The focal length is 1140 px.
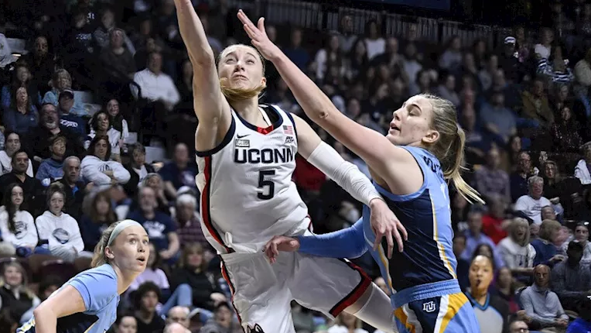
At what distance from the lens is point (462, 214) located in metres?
12.0

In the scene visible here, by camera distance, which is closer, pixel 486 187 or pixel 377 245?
pixel 377 245

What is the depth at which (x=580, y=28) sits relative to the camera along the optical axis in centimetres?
1596

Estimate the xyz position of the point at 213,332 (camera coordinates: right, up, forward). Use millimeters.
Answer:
(-628, -1265, 8658)

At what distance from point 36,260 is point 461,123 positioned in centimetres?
587

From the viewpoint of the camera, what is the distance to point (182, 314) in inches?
342

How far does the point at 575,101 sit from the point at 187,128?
5678 mm

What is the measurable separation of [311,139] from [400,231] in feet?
3.06

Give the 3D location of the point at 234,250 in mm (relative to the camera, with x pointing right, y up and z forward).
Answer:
(-258, -357, 4832)

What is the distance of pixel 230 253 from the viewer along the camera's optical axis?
15.9 feet

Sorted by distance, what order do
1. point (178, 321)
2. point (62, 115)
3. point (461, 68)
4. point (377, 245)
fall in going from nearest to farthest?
point (377, 245)
point (178, 321)
point (62, 115)
point (461, 68)

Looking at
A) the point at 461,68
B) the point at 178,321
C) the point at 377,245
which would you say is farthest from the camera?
the point at 461,68

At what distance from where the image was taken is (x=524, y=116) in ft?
47.3

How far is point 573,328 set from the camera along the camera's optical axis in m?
10.5

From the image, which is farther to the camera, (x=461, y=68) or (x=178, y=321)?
(x=461, y=68)

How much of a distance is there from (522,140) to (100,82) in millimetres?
5176

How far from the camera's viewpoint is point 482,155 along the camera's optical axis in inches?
509

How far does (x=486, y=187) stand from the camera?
41.0 ft

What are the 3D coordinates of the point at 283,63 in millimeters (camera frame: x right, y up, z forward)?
(-43, 368, 4084)

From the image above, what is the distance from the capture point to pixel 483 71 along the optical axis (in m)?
14.6

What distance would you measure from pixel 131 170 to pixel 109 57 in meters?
1.73

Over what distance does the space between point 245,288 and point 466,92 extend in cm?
944

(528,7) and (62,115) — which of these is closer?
(62,115)
